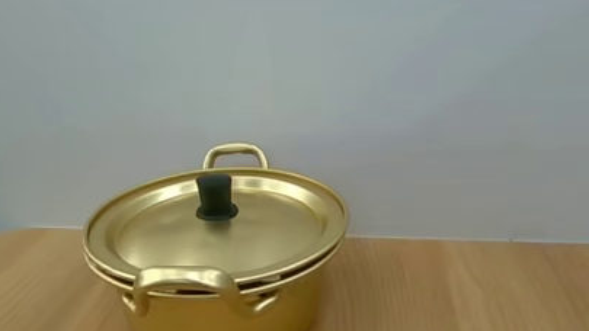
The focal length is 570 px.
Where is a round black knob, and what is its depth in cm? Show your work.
Position in the image: (215, 202)
Opposite edges: (217, 173), (217, 219)
Size in the image = 219 - 173 = 46 px
Actual size: about 3.0 cm
Distance from the camera = focal length * actual size / size in the image = 570 * 3.0 / 46 = 37.2 cm
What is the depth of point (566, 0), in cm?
40.6
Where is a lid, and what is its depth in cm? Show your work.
Position in the image: (255, 224)
Opposite edges: (98, 210), (346, 216)
Size in the image = sqrt((346 - 98)^2 + (216 - 210)^2) = 248 px
Actual size: about 16.3 cm
Distance from the camera = focal length * actual size / size in the image = 570 * 16.3 / 248 = 37.5 cm
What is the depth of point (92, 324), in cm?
39.4
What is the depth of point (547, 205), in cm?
48.5
